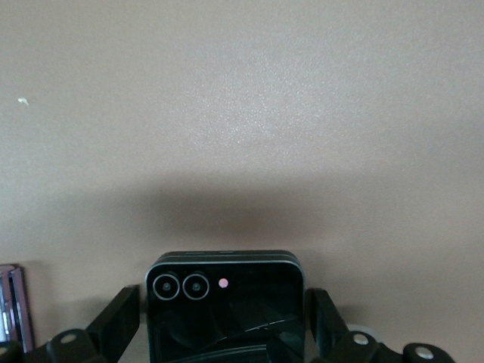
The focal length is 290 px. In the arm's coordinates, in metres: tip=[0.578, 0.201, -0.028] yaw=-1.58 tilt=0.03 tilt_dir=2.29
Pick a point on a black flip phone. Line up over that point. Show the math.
Black flip phone: pixel (225, 318)
Going straight down, the gripper lands at: (226, 295)
Gap right in the picture: about 0.003 m
Gap up in the picture: about 0.006 m (as if seen from straight overhead; perspective puts the point's pixel below the landing spot)
Picture right, in the arm's axes = (cos(yaw), sin(yaw)) = (cos(-1.58), sin(-1.58)) = (-0.009, -1.000)
Picture up, in the arm's axes = (-sin(yaw), cos(yaw)) = (1.000, -0.009)
Move = gap right * picture right + gap up * picture up = 0.003 * (-0.009, -1.000) + 0.006 * (1.000, -0.009) = (0.006, -0.003) m
New position = tip + move = (0.578, 0.201) + (0.006, -0.003) = (0.584, 0.198) m
Length of the move = sqrt(0.006^2 + (-0.003)^2) = 0.007 m
Lined up already (within 0.02 m)? 0.007 < 0.02, so yes
